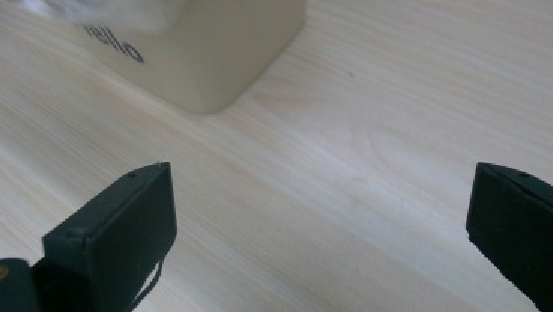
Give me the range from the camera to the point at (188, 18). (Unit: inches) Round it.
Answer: 6 in
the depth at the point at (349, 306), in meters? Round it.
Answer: 0.17 m
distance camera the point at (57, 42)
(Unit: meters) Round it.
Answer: 0.29 m
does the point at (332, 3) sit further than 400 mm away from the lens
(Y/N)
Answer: N
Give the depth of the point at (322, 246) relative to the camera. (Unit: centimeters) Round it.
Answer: 19 cm
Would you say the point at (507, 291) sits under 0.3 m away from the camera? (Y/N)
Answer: Y
